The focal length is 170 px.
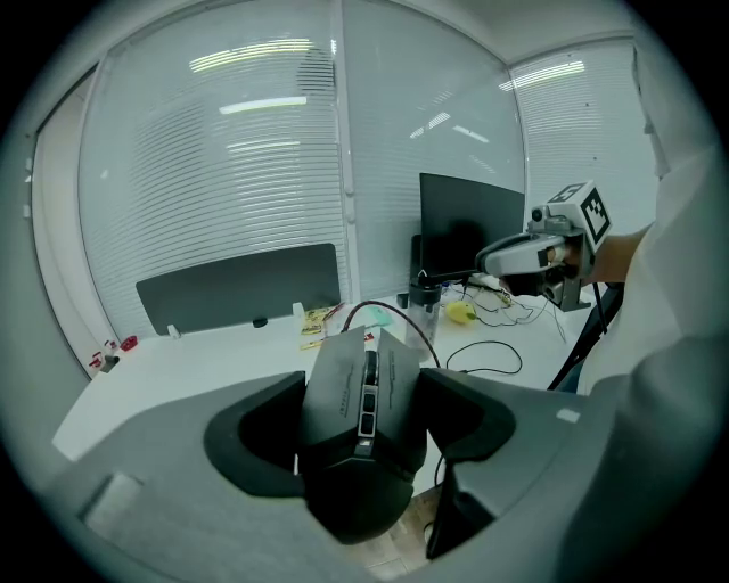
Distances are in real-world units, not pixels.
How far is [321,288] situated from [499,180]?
3.779 feet

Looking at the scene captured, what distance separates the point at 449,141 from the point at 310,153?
0.626 m

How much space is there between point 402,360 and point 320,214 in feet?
1.879

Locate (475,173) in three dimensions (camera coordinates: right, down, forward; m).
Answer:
(0.570, -0.593, 0.694)

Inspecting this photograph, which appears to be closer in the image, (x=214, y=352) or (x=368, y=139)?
(x=214, y=352)

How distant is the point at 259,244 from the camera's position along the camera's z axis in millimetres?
522

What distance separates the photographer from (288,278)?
22.10 inches

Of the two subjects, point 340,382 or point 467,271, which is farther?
point 467,271

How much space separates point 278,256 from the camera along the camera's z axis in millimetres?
525

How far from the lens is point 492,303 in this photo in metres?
0.611

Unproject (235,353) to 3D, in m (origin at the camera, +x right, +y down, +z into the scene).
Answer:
(-0.388, 0.195, 0.427)

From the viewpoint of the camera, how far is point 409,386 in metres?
0.095

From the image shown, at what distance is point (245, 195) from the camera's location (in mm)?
455

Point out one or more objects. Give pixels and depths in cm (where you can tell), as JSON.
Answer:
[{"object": "white desk", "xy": [172, 375]}, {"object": "black computer mouse", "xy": [347, 382], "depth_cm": 9.6}]

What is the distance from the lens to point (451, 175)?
2.165 ft

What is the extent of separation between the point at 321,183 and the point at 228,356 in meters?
0.628

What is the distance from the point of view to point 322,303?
0.635 metres

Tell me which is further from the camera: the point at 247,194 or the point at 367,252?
the point at 367,252
